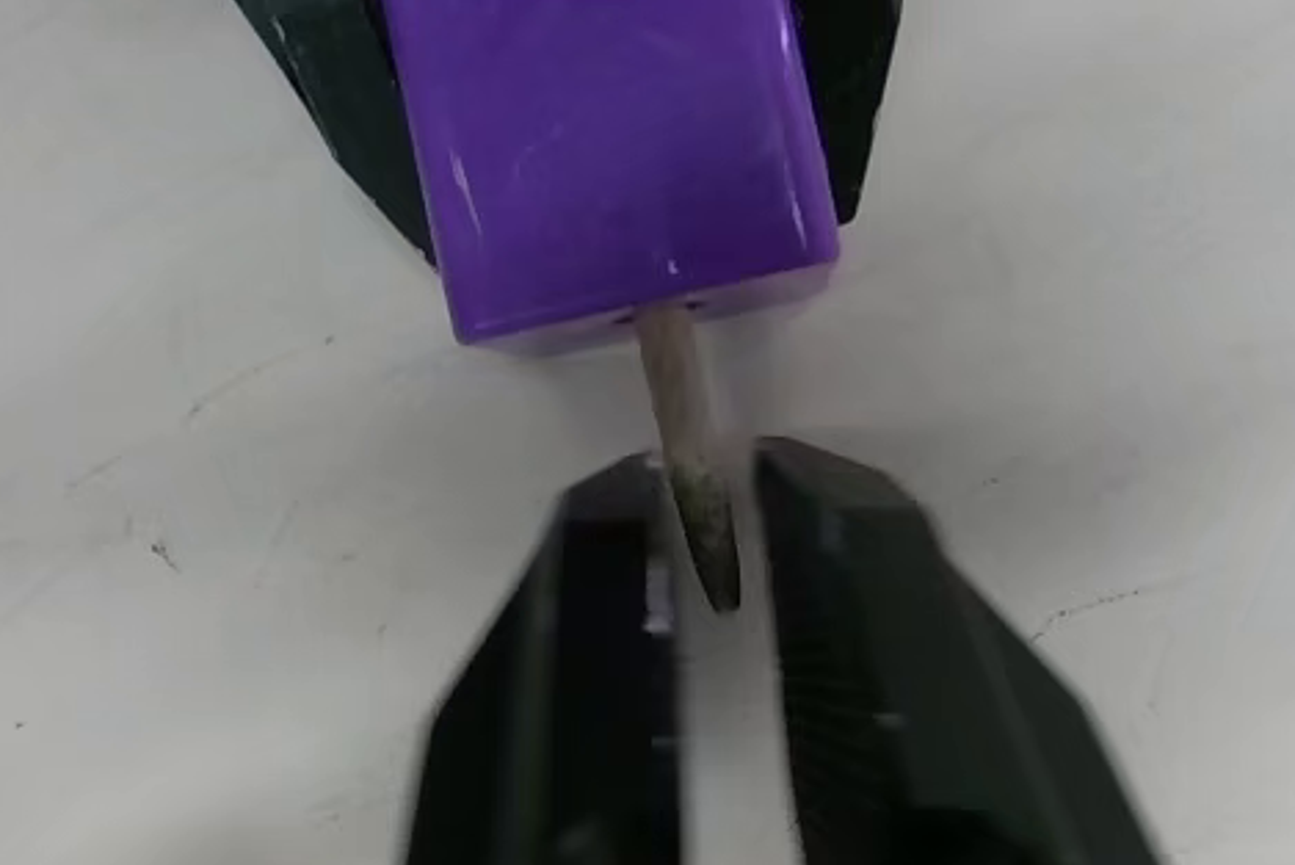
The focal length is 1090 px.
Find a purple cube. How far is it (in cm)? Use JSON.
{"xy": [617, 142], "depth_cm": 7.9}
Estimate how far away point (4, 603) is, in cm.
10.8
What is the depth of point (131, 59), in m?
0.106
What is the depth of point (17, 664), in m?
0.108
